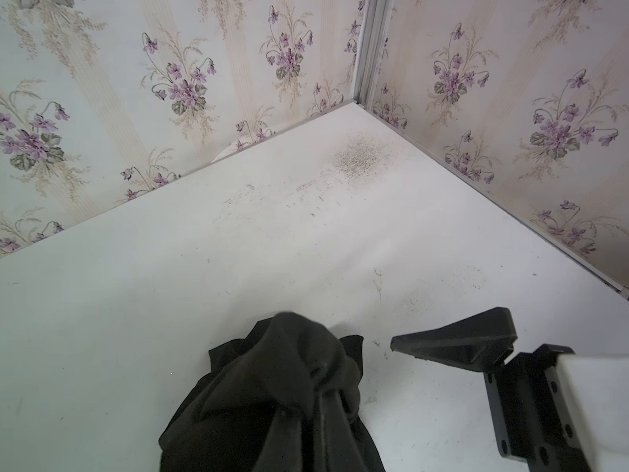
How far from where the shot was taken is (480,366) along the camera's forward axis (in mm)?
203

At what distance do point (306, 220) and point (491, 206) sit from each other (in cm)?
35.2

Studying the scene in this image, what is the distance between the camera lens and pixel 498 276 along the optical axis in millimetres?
425

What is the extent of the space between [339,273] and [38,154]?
47.9 centimetres

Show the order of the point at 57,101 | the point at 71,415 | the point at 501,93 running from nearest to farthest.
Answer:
the point at 71,415 < the point at 57,101 < the point at 501,93

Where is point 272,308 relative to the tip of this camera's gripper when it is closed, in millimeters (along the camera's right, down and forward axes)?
(-58, 46, 284)

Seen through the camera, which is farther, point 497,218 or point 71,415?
point 497,218

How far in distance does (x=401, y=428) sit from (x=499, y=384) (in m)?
0.164

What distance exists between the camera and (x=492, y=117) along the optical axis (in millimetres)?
524

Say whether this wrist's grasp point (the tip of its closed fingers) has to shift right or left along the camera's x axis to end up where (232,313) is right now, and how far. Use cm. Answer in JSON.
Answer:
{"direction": "left", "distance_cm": 11.3}

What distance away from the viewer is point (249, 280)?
15.73 inches

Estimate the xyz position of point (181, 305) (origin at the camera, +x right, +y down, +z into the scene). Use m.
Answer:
(-0.189, 0.091, 0.374)

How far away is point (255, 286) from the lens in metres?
0.395

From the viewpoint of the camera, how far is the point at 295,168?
0.533 m

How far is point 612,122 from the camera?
1.325 ft

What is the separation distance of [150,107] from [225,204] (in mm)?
193

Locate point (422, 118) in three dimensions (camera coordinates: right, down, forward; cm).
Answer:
(26.0, -26.5, 63.7)

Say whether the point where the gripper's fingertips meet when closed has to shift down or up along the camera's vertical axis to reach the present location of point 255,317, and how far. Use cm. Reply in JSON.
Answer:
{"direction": "down", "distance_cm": 5.6}

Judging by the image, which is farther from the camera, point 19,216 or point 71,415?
point 19,216

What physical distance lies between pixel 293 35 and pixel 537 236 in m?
0.574

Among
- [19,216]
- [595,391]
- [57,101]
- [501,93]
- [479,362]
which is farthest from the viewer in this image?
[501,93]

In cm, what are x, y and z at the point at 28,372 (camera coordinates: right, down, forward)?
(-34.9, 15.6, 32.0)

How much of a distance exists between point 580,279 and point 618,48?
311 mm

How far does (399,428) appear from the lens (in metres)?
0.311

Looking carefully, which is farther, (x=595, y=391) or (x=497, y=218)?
(x=497, y=218)

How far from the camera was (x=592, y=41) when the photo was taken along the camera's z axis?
0.381 meters

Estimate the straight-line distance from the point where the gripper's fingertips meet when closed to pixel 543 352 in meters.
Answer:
0.164
